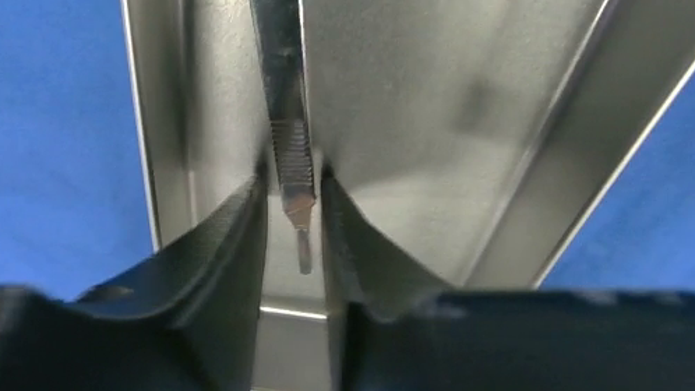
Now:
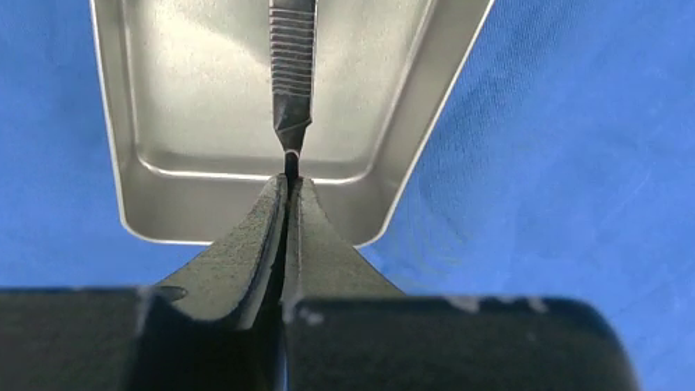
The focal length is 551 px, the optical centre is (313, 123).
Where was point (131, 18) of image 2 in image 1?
[199, 165]
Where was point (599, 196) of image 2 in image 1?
out of view
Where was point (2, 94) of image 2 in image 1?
[74, 219]
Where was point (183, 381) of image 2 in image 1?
on the gripper
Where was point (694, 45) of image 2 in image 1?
out of view
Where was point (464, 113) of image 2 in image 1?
[553, 284]
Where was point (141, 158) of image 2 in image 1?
hidden
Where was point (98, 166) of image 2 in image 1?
hidden
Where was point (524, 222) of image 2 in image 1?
out of view
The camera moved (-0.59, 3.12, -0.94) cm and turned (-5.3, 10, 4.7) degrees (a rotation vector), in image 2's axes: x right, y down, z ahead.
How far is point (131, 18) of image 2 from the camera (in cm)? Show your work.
Match in image 1: (199, 165)
Lens distortion: small
Corrected for the turn = (199, 165) rotated by (5.3, -10, -4.7) degrees = (97, 128)
Parallax in y = 128 - 18 = 110 px
Pixels from centre = 128 - 123 = 5 px
Depth = (focal length * move down - pixels from centre * move ahead) / parallax = (551 * 3.12 - 5 * (-0.94)) / 110 = (1719.12 - (-4.7)) / 110 = 1723.82 / 110 = 15.7 cm
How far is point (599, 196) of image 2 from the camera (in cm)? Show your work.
Match in image 1: out of view, so can't triangulate
Depth ≈ 23.4 cm
